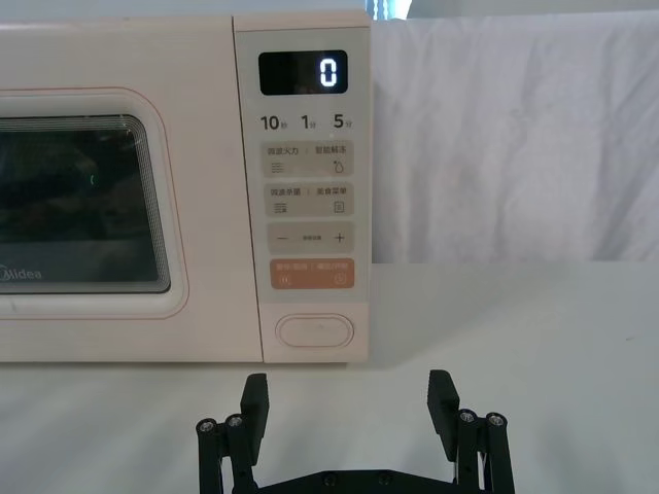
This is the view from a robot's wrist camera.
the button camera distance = 29.8 centimeters
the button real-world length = 5.7 centimeters
